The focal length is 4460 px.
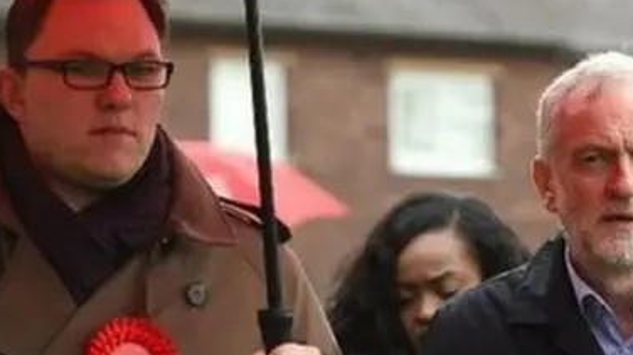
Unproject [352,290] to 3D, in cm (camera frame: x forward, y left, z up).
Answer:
(1089, -9, -28)

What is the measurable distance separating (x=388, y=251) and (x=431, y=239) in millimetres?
134

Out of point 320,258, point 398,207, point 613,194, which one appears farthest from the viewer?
point 320,258

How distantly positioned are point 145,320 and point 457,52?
179 ft

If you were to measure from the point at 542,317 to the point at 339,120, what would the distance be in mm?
51784

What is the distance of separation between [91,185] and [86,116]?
177mm

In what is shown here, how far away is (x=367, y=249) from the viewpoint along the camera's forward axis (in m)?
11.0

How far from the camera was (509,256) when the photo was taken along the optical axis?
10807 mm

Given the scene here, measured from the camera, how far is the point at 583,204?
317 inches

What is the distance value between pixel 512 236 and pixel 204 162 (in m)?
9.57

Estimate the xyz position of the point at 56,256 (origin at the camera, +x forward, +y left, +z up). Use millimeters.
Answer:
(8174, 477, -145)

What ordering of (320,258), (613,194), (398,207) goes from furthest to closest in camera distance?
(320,258) > (398,207) > (613,194)

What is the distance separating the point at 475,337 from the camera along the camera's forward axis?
846 cm

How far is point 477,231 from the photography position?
35.3 feet

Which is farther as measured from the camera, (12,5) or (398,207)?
(398,207)

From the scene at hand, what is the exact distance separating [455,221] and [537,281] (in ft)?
7.75

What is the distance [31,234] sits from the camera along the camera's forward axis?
26.8 feet

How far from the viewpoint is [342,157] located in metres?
59.9

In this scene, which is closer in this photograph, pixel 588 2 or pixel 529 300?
pixel 529 300

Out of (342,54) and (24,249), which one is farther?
(342,54)

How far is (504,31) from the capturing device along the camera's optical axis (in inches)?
2487

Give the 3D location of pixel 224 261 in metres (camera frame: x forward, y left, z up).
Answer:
(8.38, 0.17, -0.16)

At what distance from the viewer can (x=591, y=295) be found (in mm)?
8244
